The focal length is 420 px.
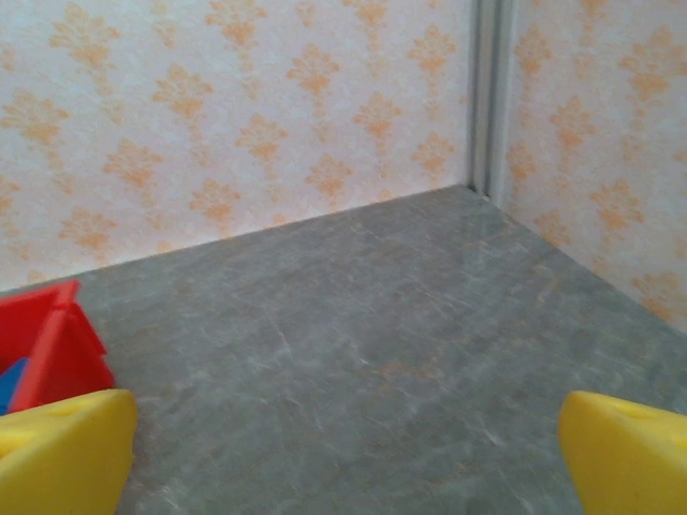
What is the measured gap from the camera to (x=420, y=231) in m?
0.460

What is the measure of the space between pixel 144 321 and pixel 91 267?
0.170 m

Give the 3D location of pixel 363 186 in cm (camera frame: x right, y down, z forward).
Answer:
(2.0, -8.8, 54.6)

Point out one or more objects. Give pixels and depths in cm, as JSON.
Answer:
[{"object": "patterned wall", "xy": [269, 119], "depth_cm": 47.5}]

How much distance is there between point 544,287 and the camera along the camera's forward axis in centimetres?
35.6

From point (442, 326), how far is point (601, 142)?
0.236 meters

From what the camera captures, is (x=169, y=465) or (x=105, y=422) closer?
(x=105, y=422)

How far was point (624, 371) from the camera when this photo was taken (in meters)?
0.275

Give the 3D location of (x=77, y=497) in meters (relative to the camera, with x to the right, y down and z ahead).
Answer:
(-0.048, 0.044, 0.075)

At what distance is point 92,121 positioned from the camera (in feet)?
1.396

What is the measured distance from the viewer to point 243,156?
485 millimetres

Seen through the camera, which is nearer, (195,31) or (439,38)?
(195,31)

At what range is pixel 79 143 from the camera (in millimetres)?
431

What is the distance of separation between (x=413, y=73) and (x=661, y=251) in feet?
1.046

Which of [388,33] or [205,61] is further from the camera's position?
[388,33]

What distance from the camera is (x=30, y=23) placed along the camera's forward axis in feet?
1.236

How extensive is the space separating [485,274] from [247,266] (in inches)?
9.27

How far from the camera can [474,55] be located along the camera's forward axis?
49.6cm
